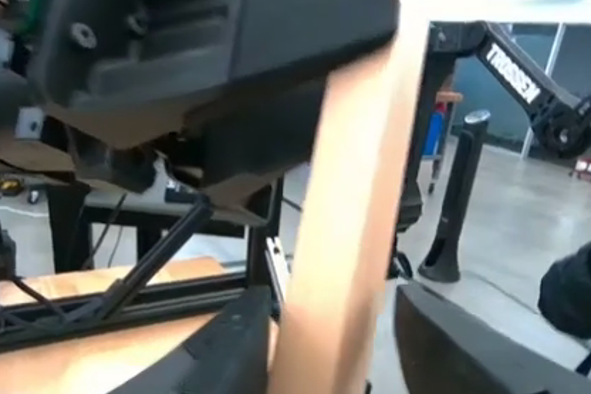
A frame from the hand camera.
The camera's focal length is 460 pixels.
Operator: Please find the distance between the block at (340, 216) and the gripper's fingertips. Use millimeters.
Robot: About 28 mm from the block at (340, 216).
